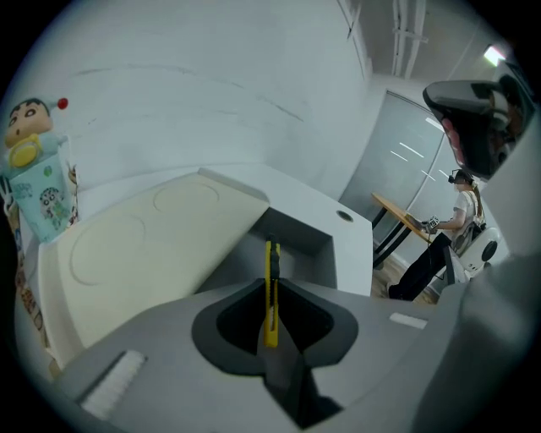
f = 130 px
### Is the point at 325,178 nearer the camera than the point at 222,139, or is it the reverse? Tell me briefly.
The point at 222,139, it seems.

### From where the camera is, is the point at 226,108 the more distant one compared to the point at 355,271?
yes

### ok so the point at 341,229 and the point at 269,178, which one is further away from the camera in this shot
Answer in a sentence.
The more distant is the point at 269,178.

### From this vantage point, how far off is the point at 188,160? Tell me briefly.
Roughly 37.7 centimetres.

